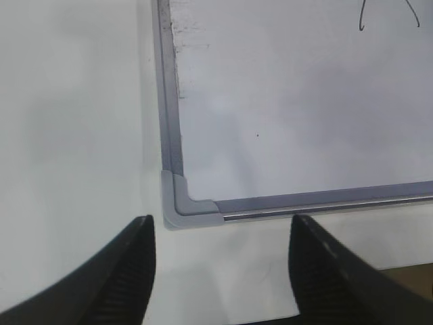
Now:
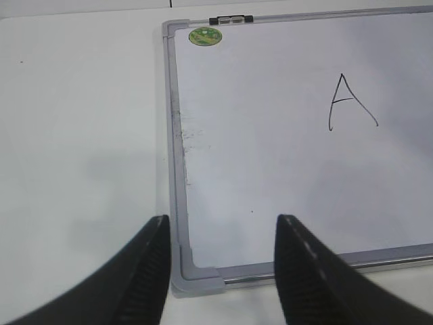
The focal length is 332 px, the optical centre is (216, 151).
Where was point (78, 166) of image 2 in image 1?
[40, 65]
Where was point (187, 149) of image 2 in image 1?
[179, 49]
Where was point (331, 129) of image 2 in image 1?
[361, 28]
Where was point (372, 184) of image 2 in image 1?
[400, 105]
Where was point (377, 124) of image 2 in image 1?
[418, 25]
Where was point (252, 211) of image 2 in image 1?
[257, 135]
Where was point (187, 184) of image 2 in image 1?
[180, 97]
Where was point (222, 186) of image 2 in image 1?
[223, 102]
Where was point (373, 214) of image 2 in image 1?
[396, 142]
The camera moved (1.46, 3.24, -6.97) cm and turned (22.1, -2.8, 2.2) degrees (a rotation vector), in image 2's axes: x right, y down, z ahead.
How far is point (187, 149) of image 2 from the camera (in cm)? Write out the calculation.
Match in image 1: (179, 49)
Lens distortion: small
Without the rotation = (179, 49) rotated by (-22.1, 2.8, -2.2) degrees = (195, 181)
Shift in y = 181 - 149 = 32 px
Pixels from centre = 181 - 151 = 30 px
Depth = (focal length * move down - pixels from centre * move ahead) / shift = (332 * 3.24 - 30 * (-6.97)) / 32 = (1075.68 - (-209.1)) / 32 = 1284.78 / 32 = 40.1 cm
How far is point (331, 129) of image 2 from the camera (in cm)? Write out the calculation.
Match in image 1: (361, 28)
Lens distortion: small
Without the rotation = (361, 28) rotated by (-22.1, 2.8, -2.2) degrees = (368, 155)
Shift in x = 368 - 331 = 37 px
Pixels from centre = 368 - 216 = 152 px
Depth = (focal length * move right - pixels from centre * move ahead) / shift = (332 * 1.46 - 152 * (-6.97)) / 37 = (484.72 - (-1059.44)) / 37 = 1544.16 / 37 = 41.7 cm
